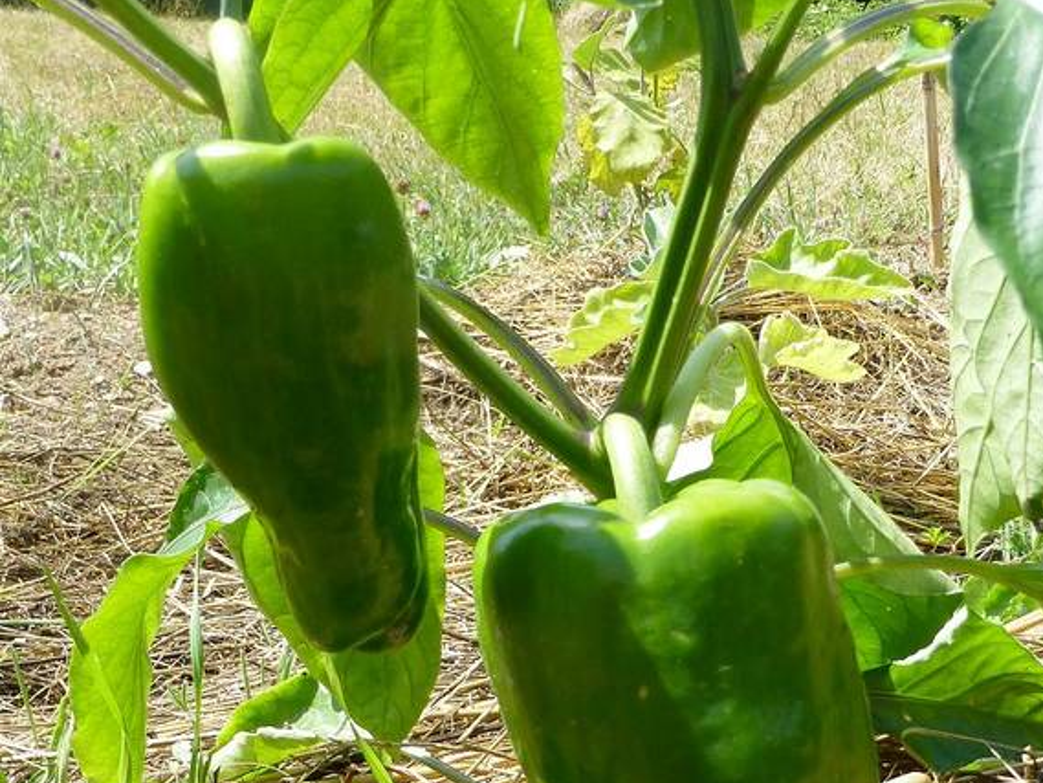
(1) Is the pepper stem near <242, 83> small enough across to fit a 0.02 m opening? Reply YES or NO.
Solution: YES.
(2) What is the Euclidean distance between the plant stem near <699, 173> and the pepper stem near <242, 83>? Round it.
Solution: 0.11 m.
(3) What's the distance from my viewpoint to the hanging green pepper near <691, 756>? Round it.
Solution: 0.46 m.
